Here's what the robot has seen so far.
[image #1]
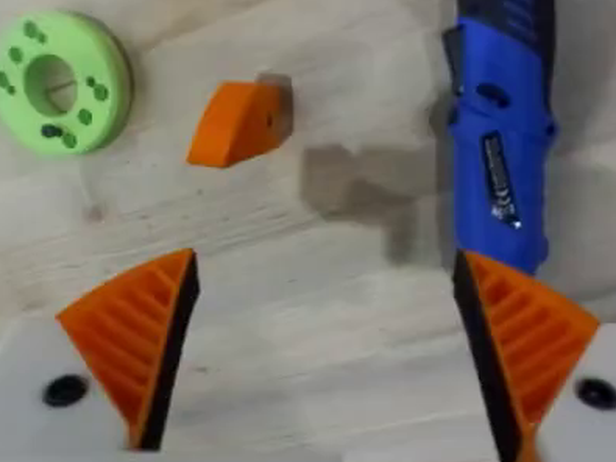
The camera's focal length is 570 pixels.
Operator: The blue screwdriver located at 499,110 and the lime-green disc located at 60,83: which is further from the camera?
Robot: lime-green disc
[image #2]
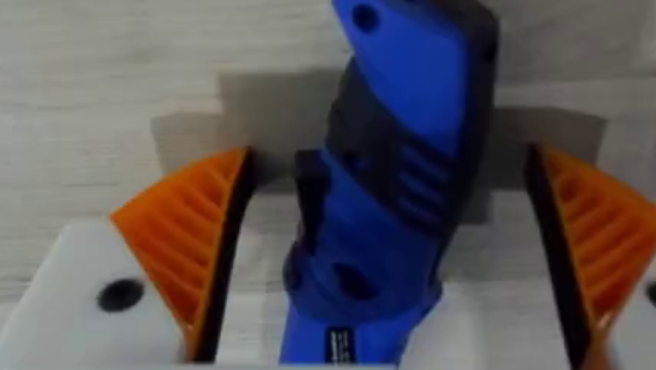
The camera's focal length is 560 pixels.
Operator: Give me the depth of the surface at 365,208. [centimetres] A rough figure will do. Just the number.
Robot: 19
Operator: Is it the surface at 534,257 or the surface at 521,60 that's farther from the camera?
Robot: surface at 534,257
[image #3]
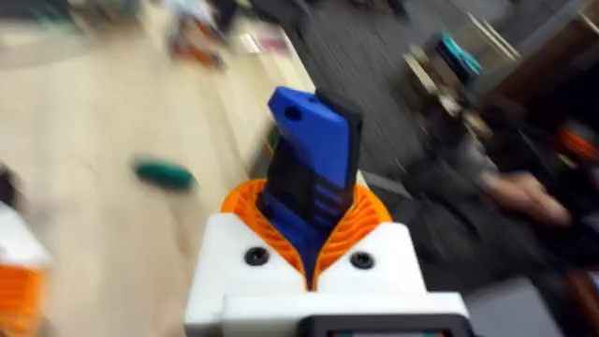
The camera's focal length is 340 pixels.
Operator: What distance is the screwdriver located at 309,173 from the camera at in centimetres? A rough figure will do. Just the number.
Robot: 16
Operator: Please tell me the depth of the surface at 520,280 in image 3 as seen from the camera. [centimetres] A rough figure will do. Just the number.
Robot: 230
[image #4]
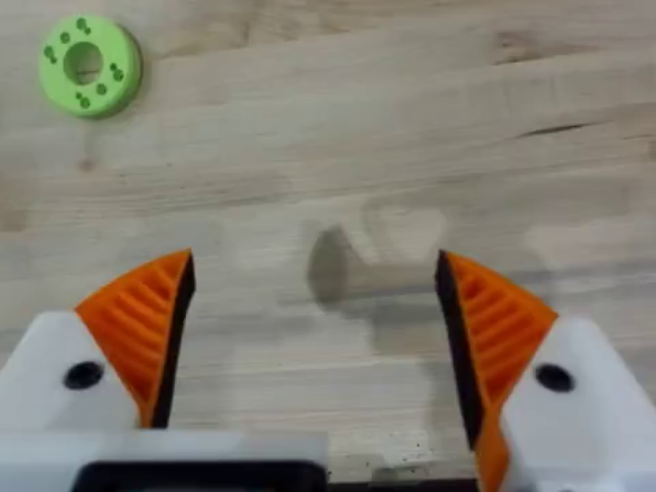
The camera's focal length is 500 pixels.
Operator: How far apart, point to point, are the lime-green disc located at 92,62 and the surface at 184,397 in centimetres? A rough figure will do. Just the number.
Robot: 32
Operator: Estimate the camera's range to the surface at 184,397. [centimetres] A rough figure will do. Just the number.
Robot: 45
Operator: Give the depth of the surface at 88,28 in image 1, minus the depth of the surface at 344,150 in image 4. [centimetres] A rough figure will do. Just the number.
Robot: -8
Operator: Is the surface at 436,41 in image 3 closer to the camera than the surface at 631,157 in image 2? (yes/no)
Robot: no
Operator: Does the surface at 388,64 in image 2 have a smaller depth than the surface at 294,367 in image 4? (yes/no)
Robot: yes
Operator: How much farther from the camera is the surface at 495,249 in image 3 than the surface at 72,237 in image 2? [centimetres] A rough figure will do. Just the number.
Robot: 222
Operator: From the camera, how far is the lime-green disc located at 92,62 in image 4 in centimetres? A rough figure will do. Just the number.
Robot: 44
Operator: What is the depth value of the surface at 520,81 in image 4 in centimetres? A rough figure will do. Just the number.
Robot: 41
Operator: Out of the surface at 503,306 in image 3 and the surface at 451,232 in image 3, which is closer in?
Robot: surface at 503,306 in image 3
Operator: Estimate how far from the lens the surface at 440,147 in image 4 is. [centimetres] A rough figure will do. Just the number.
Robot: 42
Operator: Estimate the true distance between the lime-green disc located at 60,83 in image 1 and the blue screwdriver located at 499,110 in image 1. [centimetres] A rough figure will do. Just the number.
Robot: 28
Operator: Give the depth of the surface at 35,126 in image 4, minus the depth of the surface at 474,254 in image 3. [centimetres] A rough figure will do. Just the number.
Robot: -179
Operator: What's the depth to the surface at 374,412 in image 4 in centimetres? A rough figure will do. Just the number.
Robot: 43
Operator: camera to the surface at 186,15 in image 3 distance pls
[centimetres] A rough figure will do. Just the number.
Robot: 74
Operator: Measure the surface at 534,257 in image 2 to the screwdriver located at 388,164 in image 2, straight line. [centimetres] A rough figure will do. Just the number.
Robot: 8
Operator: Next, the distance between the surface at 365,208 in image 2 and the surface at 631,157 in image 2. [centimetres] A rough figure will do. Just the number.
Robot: 10
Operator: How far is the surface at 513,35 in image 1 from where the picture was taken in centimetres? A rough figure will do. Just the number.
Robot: 28
